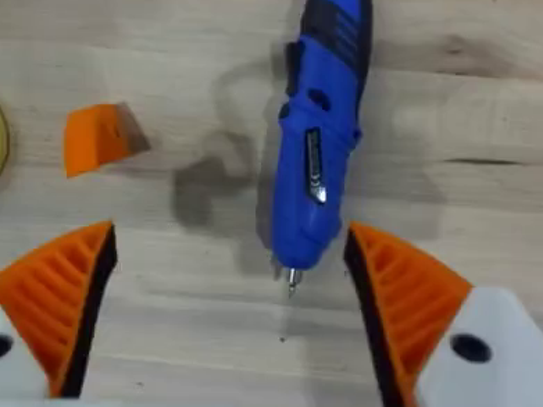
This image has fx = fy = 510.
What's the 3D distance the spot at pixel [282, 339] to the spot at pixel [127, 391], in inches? My estimate is 5.3 inches.
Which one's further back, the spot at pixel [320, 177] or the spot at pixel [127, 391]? It's the spot at pixel [127, 391].
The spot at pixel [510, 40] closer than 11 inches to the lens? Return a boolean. false
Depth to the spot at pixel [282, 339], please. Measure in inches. About 15.9 inches from the camera.
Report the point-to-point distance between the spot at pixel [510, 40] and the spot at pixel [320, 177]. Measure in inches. Estimated: 6.6 inches.
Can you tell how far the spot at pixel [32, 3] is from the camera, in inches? 13.5 inches.
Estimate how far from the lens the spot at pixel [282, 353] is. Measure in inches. 16.0 inches.
